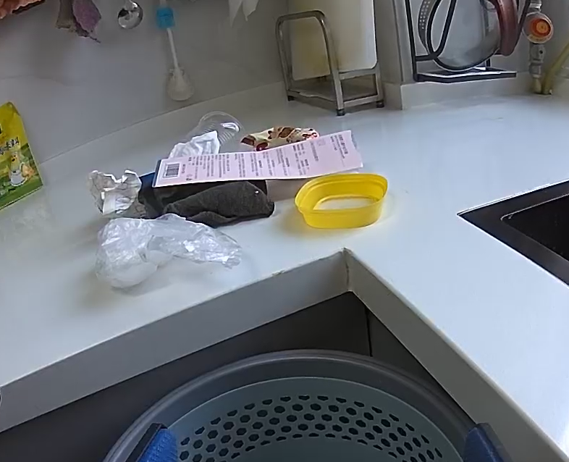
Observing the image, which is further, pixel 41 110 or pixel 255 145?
pixel 41 110

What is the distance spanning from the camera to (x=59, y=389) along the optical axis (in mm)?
269

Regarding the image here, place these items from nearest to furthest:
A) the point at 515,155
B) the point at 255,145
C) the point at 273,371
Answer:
the point at 273,371 < the point at 515,155 < the point at 255,145

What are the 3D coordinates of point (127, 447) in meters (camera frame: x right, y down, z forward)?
(-0.113, 0.145, 0.270)

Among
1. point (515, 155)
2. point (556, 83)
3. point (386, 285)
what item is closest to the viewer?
point (386, 285)

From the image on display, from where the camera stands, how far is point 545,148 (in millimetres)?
443

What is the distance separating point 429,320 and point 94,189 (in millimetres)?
343

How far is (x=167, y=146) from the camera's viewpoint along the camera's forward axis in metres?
0.71

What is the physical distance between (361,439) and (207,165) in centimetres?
27.4

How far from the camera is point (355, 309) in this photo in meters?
0.34

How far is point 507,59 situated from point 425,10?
210 mm

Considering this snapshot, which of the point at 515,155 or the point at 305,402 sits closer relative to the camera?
the point at 305,402

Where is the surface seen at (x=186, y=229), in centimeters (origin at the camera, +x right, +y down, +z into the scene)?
(-6.7, -0.2, 30.1)

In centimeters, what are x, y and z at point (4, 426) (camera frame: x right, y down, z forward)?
(-21.2, 13.0, 25.9)

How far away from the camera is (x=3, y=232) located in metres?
0.56

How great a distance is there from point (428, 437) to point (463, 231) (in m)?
0.15

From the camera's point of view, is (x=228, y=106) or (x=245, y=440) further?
(x=228, y=106)

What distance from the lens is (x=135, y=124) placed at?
77.5 centimetres

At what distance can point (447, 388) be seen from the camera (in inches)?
8.81

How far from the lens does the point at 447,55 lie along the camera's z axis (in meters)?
0.61

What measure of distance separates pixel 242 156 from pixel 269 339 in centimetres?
18.2

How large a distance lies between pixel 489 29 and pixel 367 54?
0.703ft

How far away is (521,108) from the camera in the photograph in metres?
0.61
